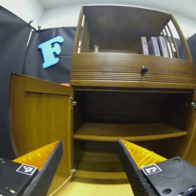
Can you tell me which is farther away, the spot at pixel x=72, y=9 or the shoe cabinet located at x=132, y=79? the spot at pixel x=72, y=9
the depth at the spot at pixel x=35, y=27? 848 mm
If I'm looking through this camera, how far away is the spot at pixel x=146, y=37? 699 mm
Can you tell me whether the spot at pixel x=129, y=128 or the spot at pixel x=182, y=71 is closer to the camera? the spot at pixel x=182, y=71
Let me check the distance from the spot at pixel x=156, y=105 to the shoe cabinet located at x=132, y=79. 451 mm
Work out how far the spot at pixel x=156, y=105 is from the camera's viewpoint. 707 mm
